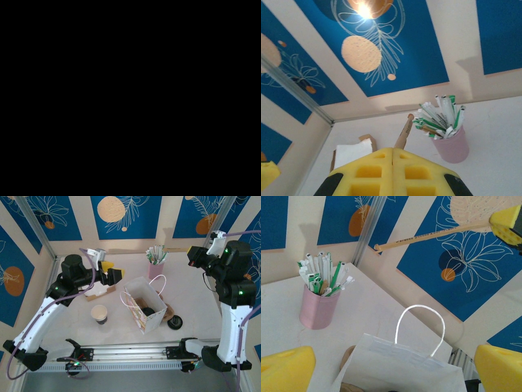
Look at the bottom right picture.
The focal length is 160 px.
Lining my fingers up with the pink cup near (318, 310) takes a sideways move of 22.1 centimetres left.
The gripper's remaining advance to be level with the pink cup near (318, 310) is 33.2 centimetres.
